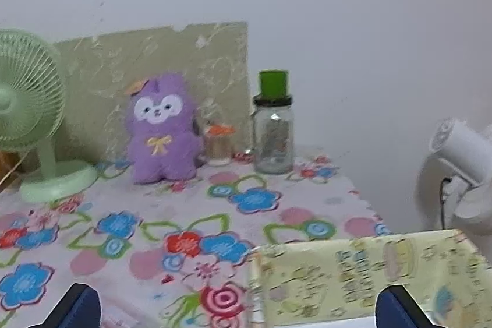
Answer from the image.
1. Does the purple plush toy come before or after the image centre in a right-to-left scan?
After.
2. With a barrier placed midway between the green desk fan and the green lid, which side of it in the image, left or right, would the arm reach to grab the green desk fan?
Left.
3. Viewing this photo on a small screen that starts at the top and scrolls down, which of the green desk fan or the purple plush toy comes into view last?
The purple plush toy.
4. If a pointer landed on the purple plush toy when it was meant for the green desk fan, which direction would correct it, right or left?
Left.
